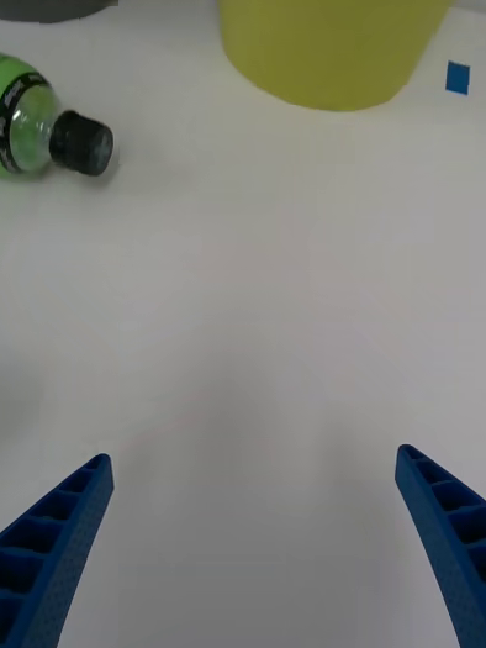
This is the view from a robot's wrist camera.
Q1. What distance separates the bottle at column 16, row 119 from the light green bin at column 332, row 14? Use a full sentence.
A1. Taking depth into account, the bottle at column 16, row 119 and the light green bin at column 332, row 14 are 19.1 cm apart.

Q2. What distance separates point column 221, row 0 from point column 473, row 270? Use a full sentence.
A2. Taking depth into account, point column 221, row 0 and point column 473, row 270 are 25.6 cm apart.

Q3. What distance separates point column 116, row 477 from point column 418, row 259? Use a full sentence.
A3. Taking depth into account, point column 116, row 477 and point column 418, row 259 are 21.5 cm apart.

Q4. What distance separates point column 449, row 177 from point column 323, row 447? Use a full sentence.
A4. Taking depth into account, point column 449, row 177 and point column 323, row 447 are 21.5 cm apart.

